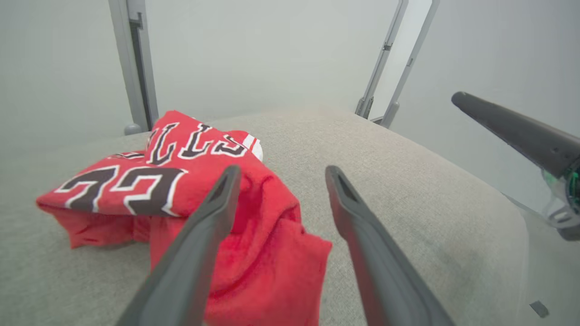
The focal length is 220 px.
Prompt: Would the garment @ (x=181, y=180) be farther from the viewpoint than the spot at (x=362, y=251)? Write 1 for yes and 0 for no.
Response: 1

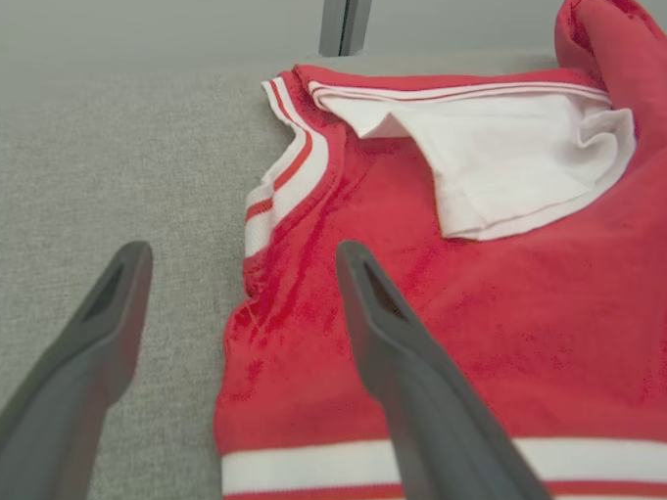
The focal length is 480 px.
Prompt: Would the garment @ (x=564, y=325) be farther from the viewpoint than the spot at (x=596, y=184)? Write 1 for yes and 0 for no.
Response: 0

